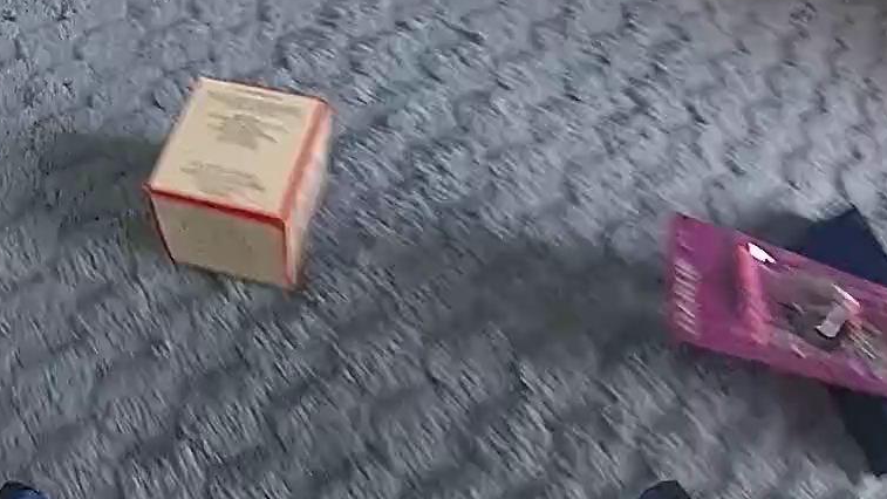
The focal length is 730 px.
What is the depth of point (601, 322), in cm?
20.5
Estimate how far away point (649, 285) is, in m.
0.211
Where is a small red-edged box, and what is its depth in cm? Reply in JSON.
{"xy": [237, 182], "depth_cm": 17.7}
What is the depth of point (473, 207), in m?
0.219
